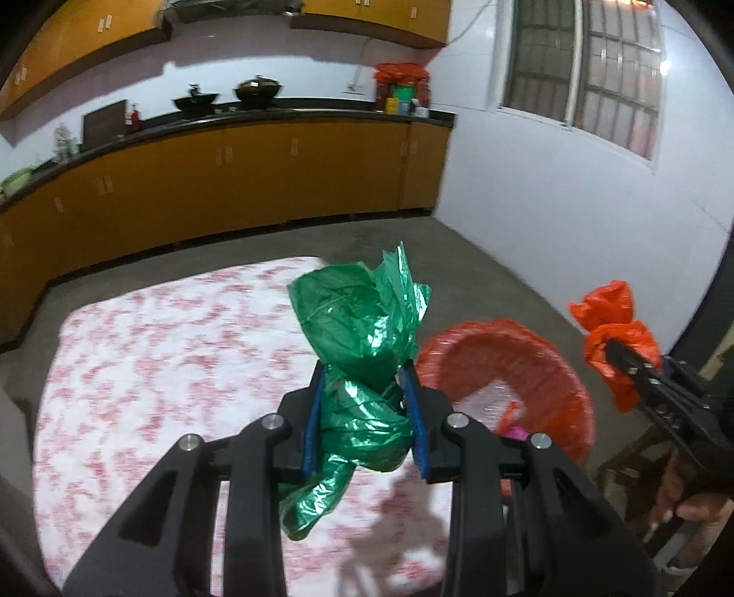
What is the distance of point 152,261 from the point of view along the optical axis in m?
1.363

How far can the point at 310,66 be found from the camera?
1.518 meters

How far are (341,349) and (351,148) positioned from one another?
5.792ft

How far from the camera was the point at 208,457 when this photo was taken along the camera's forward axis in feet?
0.201

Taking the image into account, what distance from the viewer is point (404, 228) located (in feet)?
6.368

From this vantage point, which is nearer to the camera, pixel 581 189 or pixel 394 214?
pixel 581 189

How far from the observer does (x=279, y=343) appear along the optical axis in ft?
1.208

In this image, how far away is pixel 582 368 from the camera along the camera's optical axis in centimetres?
100.7

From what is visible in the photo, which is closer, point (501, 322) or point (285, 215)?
point (501, 322)

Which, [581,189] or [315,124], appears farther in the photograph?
[315,124]

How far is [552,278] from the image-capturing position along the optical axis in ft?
4.452

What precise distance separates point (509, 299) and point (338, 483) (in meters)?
1.532

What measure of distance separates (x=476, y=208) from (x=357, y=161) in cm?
86.7

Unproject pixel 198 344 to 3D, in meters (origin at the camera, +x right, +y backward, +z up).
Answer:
(-0.236, -0.347, -0.063)

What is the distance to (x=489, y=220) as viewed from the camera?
1697 mm

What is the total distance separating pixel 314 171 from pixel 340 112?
40.2 cm

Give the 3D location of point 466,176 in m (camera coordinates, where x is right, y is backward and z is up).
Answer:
(0.716, -1.773, 0.878)

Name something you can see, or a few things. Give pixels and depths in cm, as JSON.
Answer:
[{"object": "floral cloth", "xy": [161, 368], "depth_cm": 30.3}, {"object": "bin", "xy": [528, 354], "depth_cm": 42.1}, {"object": "crumpled green plastic bag", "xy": [363, 331], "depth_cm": 9.1}]
